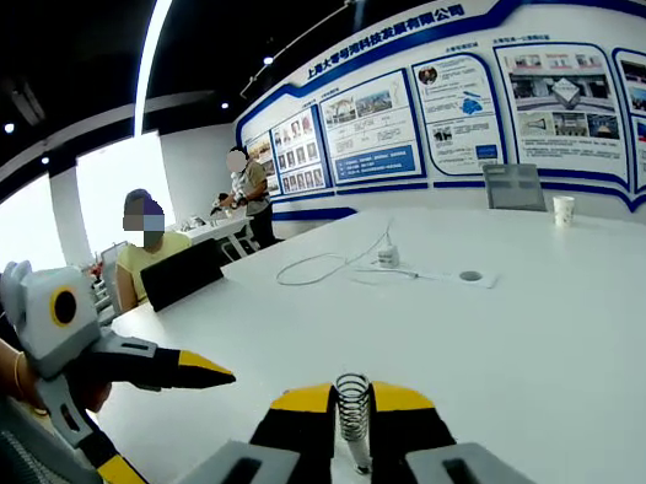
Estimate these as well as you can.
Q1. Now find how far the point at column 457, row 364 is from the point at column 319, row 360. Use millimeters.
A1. Estimated: 156 millimeters.

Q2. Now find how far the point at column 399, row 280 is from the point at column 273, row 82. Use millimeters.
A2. Estimated: 3814 millimeters.

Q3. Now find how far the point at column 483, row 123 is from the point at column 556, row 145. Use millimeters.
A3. Estimated: 615 millimeters.

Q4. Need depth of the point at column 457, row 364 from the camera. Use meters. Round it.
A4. Depth: 0.22 meters.

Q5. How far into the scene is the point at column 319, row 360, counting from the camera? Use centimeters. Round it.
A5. 28 centimeters, roughly.

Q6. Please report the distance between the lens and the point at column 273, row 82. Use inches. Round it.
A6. It's 128 inches away.

